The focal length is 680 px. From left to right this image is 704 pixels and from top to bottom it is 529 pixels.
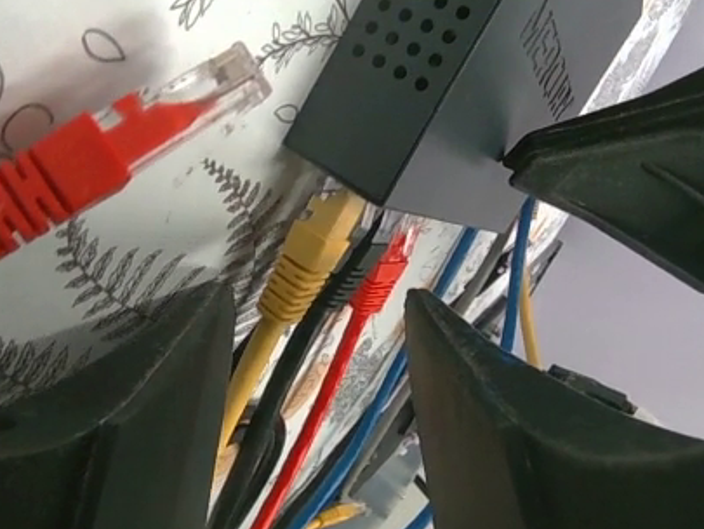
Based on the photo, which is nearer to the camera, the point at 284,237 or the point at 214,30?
the point at 214,30

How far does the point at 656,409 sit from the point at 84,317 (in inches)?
33.51

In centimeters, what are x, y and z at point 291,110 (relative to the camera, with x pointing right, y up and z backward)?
(-1.2, 3.0, -13.3)

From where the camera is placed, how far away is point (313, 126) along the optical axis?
13.4cm

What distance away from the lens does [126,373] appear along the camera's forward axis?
9.2 centimetres

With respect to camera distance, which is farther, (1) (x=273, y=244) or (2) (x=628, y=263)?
(2) (x=628, y=263)

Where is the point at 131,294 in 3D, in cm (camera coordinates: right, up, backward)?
(-4.0, -0.5, -12.3)

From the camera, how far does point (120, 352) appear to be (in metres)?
0.10

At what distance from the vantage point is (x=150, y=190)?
0.361 ft

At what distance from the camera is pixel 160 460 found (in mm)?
86

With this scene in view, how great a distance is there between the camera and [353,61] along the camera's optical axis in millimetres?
131

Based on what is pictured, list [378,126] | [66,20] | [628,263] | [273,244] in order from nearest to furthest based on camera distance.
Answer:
1. [66,20]
2. [378,126]
3. [273,244]
4. [628,263]

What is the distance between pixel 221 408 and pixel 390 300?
0.534 feet

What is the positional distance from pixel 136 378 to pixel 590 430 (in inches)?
2.20

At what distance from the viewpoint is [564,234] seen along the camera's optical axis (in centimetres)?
83.3

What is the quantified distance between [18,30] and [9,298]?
0.04 m

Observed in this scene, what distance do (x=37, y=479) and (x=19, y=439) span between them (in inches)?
0.78

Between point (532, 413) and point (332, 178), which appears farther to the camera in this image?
point (332, 178)

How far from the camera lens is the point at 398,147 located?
0.13 metres

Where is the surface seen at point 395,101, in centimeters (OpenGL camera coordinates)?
(0.8, 3.1, -12.9)

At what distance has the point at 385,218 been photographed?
0.17 metres

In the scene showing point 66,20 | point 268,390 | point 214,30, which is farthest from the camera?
point 268,390

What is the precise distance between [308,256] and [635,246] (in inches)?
4.66
